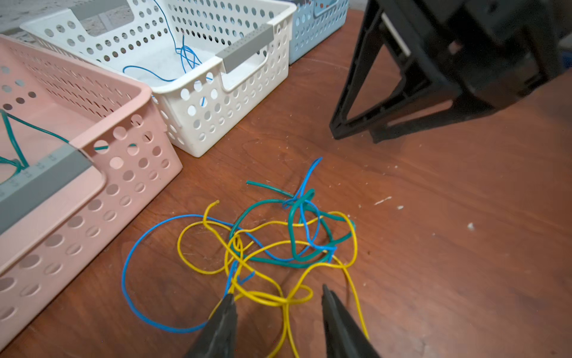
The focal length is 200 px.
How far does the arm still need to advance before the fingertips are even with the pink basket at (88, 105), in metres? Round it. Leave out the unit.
0.19
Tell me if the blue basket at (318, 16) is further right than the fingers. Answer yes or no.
yes
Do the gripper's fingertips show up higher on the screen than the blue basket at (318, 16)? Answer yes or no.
no
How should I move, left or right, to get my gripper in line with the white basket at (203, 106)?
left
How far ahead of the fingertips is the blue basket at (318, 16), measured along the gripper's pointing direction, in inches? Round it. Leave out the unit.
13
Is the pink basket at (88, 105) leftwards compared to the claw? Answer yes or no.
yes
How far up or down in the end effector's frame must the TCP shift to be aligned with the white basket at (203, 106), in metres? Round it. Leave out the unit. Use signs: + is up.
0.06
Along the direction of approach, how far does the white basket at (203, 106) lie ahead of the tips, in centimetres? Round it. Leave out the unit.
14
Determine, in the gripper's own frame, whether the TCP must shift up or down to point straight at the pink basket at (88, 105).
up
